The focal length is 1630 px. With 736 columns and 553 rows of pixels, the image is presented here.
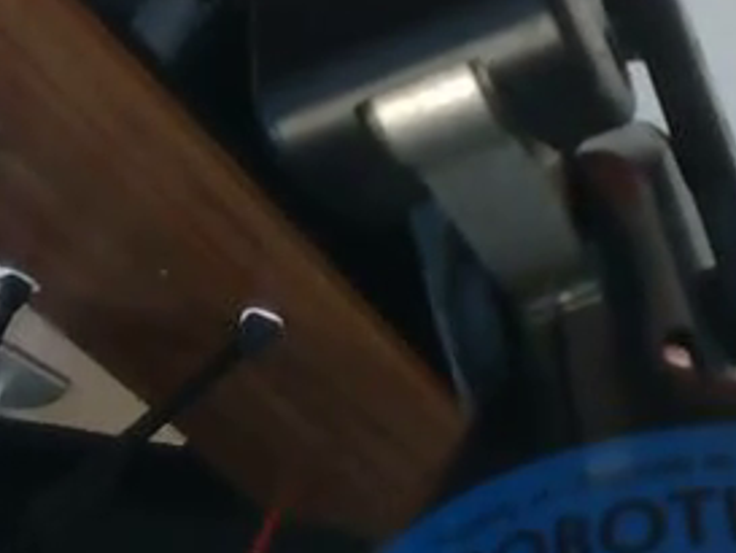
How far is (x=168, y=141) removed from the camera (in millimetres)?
1038

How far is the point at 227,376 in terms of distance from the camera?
136.2 cm

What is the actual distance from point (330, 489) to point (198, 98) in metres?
0.59

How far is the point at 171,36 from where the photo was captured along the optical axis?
3.172ft

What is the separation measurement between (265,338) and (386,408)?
0.12m

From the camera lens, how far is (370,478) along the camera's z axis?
1436mm

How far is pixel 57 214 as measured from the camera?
3.988ft

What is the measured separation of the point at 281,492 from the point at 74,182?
524 mm

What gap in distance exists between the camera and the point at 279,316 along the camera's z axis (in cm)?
121.1

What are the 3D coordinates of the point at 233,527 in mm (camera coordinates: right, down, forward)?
(-138, 256, 1701)

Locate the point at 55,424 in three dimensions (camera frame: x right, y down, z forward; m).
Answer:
(-0.334, 0.157, 1.773)

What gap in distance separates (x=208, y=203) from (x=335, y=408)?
288mm

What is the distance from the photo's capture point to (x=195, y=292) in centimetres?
124.2

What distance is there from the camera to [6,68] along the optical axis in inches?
40.92

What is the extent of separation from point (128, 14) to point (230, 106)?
0.09 m

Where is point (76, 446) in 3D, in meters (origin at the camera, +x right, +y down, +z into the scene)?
(-0.312, 0.181, 1.781)

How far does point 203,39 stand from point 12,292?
0.47 meters

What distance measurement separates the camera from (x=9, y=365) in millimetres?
1632
